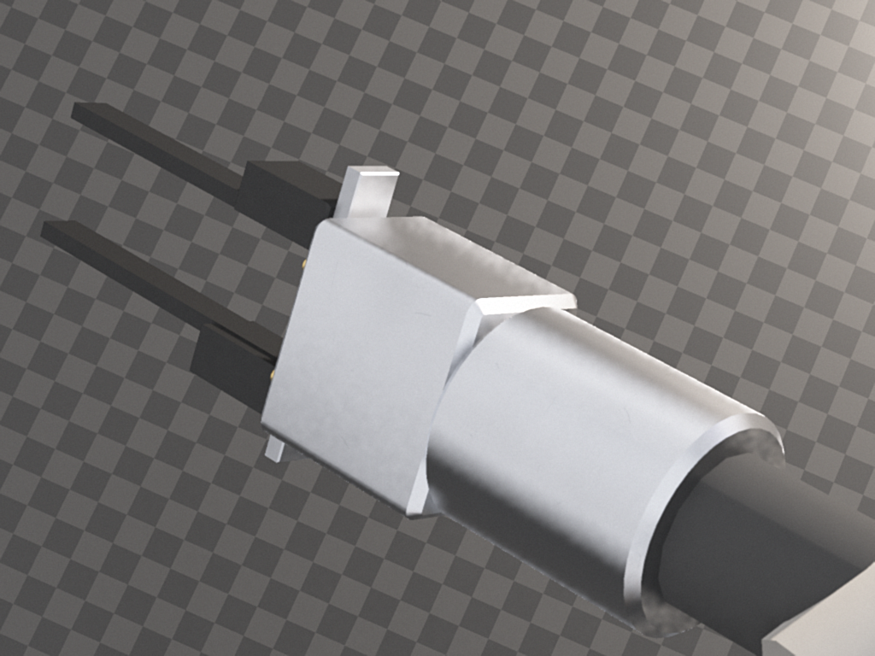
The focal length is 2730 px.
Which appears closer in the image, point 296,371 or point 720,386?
point 296,371

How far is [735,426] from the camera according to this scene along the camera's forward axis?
0.69m

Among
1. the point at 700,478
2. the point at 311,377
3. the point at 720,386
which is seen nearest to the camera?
the point at 700,478

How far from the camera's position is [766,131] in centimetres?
109.1

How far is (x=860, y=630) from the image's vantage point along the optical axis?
25.25 inches

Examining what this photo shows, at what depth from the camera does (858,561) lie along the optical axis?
66.1cm

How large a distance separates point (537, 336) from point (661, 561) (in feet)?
0.23

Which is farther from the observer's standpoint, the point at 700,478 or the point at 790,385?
the point at 790,385

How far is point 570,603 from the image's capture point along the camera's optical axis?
103.8 cm

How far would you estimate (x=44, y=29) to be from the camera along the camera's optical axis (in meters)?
1.10

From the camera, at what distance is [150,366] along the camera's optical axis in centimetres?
106.4

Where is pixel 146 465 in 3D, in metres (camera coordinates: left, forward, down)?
(0.112, 1.053, 0.053)

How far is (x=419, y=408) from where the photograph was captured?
0.73 meters

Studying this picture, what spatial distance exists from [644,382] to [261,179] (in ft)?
0.47

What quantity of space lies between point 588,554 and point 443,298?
3.26 inches

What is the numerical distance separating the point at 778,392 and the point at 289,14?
0.25 metres

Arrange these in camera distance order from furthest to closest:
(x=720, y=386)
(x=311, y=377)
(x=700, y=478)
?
1. (x=720, y=386)
2. (x=311, y=377)
3. (x=700, y=478)

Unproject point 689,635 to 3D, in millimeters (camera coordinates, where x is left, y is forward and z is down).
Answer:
(-95, 1035, 116)

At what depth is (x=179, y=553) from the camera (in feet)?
3.42

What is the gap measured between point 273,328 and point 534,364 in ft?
1.20

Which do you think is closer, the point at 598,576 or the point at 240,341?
the point at 598,576

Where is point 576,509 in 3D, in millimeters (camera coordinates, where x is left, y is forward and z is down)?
(-35, 692, 46)

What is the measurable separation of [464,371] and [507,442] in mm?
25
